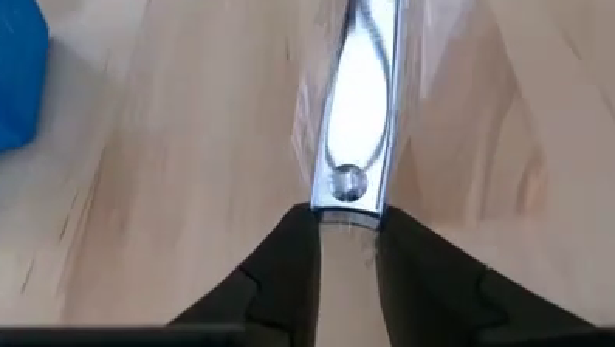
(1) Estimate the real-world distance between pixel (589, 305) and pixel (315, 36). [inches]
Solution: 6.4 inches.
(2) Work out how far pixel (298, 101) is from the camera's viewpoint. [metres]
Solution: 0.223 metres.
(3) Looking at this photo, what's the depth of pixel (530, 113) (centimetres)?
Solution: 19.5 centimetres.
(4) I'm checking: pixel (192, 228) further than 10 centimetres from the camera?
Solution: Yes.
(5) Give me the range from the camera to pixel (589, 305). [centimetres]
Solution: 15.5 centimetres.
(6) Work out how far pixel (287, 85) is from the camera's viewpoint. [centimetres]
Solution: 23.0 centimetres.
